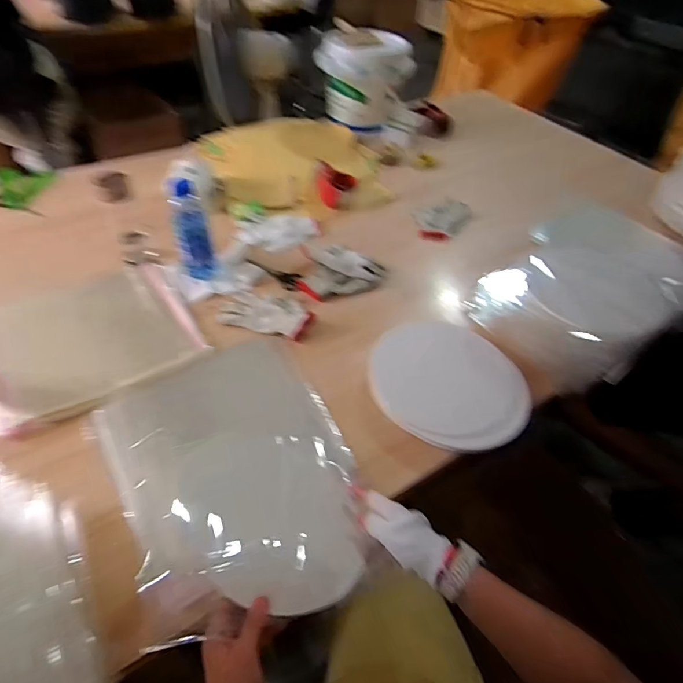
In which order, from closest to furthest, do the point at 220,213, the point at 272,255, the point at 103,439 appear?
the point at 103,439
the point at 272,255
the point at 220,213

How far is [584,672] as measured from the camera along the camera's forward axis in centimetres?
39.7

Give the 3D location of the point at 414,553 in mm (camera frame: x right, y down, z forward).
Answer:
(84, 244, 490)

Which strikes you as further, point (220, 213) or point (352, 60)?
point (352, 60)

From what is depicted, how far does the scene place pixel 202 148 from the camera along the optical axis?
1273 mm

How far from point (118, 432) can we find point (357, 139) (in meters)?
1.095

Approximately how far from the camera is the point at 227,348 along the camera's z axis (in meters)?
0.764

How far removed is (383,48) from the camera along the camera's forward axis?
1202mm

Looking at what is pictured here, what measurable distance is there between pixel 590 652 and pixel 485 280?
0.602 m

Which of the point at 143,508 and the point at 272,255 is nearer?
the point at 143,508

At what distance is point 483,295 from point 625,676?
1.936 ft

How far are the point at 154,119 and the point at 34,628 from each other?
6.836 feet

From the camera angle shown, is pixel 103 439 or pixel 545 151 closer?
pixel 103 439

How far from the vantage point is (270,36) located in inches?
49.44

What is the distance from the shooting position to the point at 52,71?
1.668 meters

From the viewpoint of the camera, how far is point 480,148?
1.499 m

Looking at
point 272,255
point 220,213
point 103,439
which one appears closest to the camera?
point 103,439

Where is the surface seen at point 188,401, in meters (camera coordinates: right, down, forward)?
(-0.251, 0.100, 0.702)

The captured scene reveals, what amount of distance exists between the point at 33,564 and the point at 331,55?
134.5 centimetres

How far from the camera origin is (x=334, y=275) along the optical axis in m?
0.905

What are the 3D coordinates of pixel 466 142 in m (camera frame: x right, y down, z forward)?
(0.456, -0.726, 1.551)

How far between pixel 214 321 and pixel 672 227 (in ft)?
4.138

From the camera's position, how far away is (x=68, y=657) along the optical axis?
0.413m
